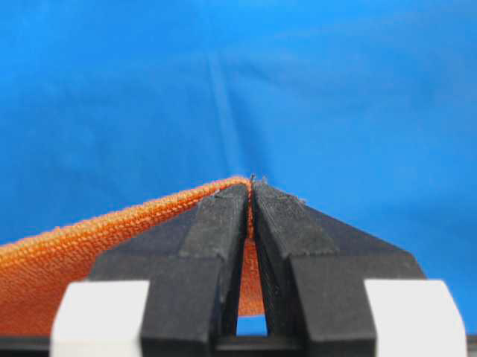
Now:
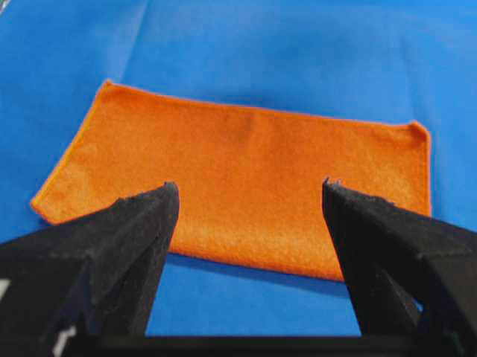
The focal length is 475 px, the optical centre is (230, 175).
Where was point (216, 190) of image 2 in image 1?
out of view
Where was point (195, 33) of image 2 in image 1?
out of view
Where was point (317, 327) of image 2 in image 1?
out of view
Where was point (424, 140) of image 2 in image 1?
hidden
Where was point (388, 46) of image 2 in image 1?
[211, 111]
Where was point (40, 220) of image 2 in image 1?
out of view
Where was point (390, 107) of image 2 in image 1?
hidden
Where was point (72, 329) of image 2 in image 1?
on the gripper
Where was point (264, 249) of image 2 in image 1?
out of view
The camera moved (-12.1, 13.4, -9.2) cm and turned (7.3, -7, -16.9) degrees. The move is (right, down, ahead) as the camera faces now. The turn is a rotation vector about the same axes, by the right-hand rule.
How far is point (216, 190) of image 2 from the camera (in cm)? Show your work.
Match in image 1: out of view, so can't triangulate
Depth ≈ 37.7 cm
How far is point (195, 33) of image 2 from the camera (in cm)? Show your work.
Match in image 1: out of view, so can't triangulate
Depth ≈ 50.2 cm
